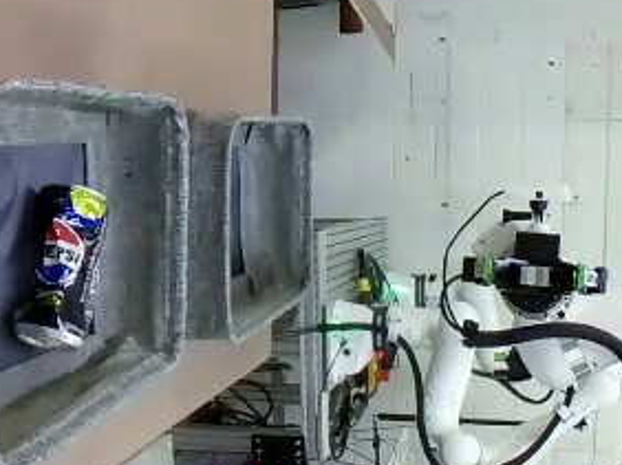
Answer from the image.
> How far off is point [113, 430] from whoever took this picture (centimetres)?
69.1 centimeters.
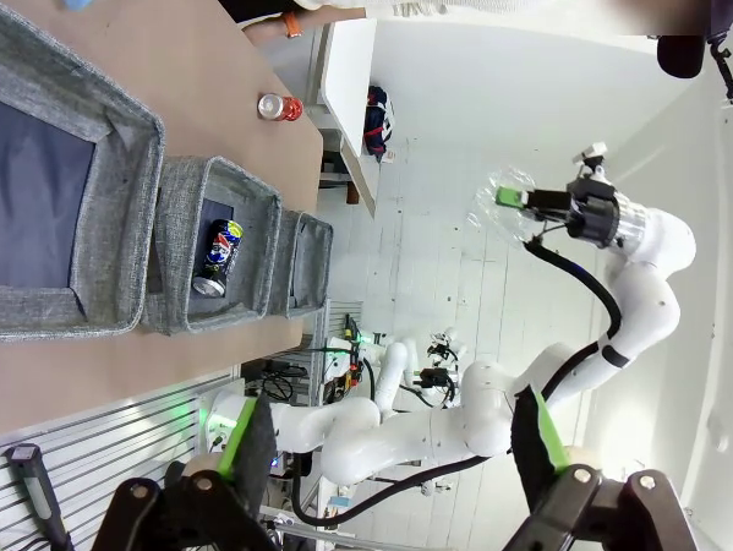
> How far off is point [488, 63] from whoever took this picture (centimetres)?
225.7 centimeters.
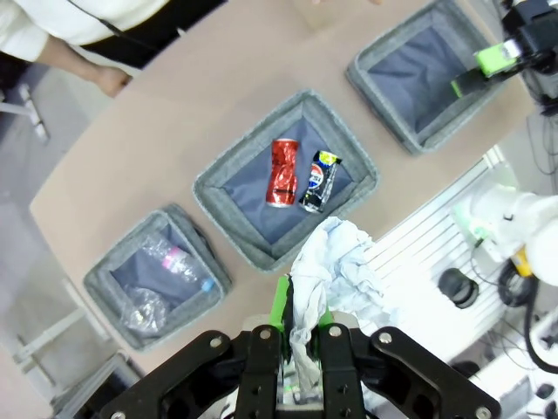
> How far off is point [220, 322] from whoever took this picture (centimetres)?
67.4 centimeters.
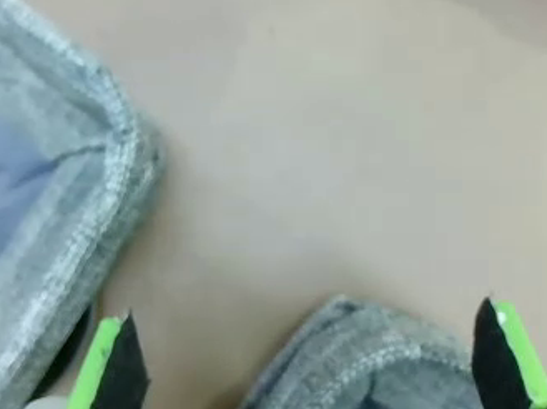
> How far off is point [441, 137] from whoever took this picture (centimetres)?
26.3 centimeters.
